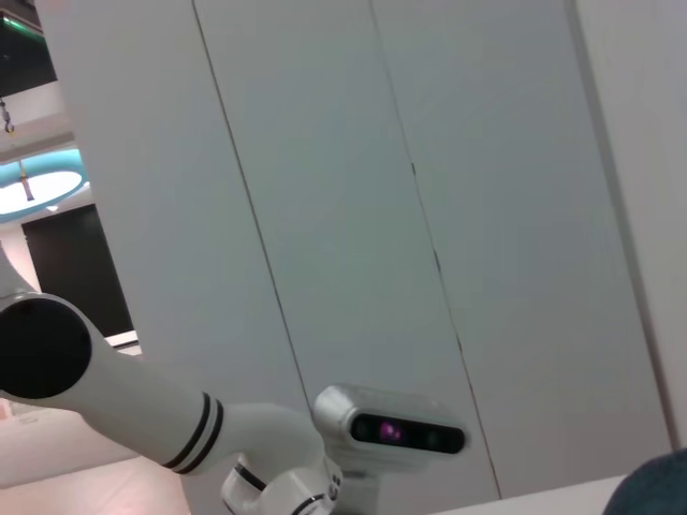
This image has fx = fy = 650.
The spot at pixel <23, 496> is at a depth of 2.88 m.
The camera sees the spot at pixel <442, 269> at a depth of 1.29 m.
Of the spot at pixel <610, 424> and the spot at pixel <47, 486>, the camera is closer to the spot at pixel <610, 424>.
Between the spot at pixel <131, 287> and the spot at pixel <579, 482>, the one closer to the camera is the spot at pixel <579, 482>.
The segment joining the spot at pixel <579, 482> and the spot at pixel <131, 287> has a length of 1.02 m.
